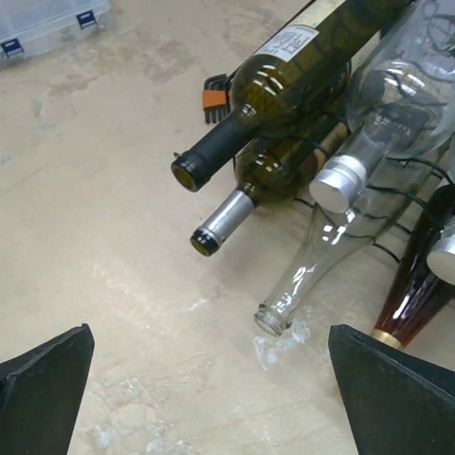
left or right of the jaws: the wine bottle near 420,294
Right
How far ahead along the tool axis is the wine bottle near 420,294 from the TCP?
5.5 inches
